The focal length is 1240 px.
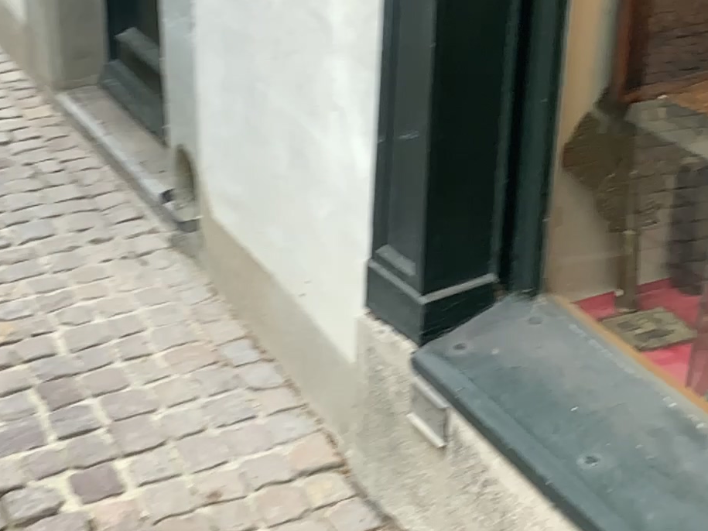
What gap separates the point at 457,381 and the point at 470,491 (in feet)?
0.59

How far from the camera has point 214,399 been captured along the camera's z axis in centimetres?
261

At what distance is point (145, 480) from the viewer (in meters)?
2.36

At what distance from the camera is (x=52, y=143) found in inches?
154

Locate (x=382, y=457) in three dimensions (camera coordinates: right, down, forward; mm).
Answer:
(53, 351, 2272)

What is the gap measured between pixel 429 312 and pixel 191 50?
52.6 inches

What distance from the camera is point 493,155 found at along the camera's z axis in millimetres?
1999

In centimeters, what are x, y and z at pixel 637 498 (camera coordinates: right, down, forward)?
(39, 32, 168)

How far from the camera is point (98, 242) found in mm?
3295

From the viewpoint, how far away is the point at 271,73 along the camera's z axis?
2552mm

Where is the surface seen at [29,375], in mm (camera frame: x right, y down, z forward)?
(-704, 239, 2700)

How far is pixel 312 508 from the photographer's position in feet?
7.48

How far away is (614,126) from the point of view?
6.70 feet

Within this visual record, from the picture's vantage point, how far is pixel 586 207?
2.11 metres
